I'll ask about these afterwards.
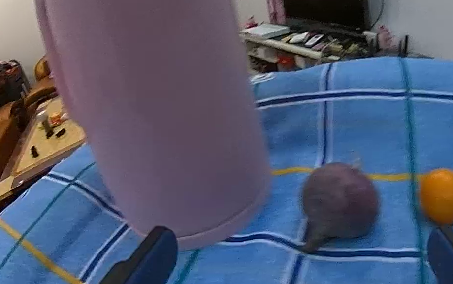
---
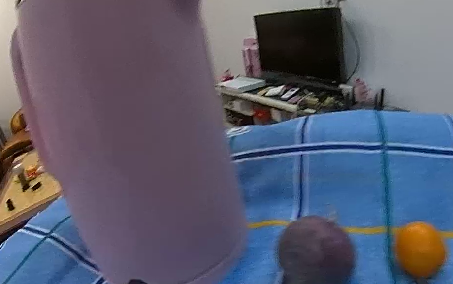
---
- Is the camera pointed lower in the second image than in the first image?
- No
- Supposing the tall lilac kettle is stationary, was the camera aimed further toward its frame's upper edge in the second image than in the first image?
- Yes
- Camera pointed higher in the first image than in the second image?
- No
